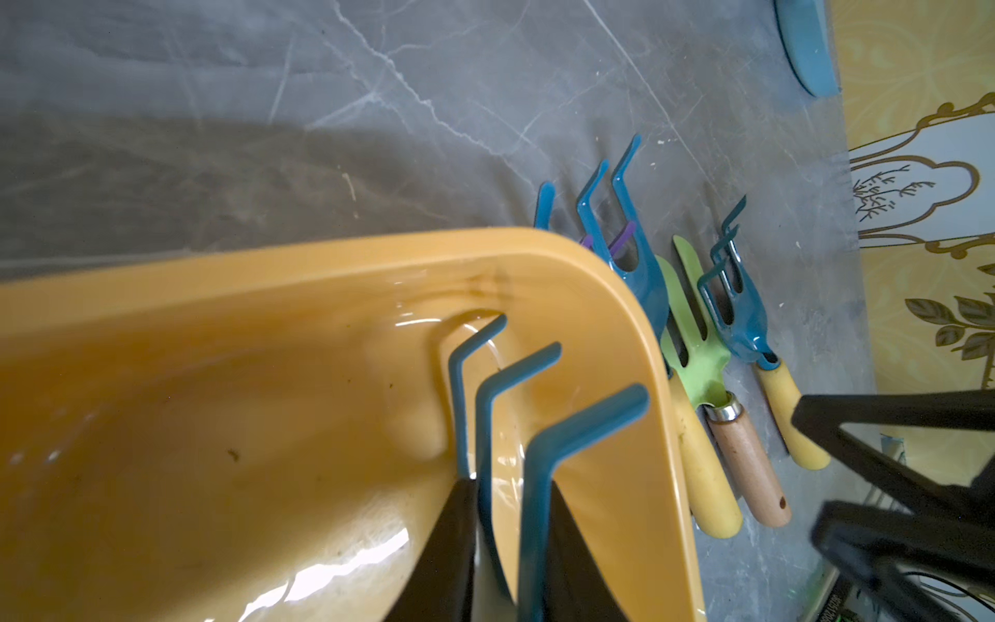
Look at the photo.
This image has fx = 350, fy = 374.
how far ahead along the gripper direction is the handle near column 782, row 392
~14.3 cm.
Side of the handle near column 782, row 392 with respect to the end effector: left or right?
Right.
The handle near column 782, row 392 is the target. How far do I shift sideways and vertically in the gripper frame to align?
21.4 cm to the right and 8.8 cm down.
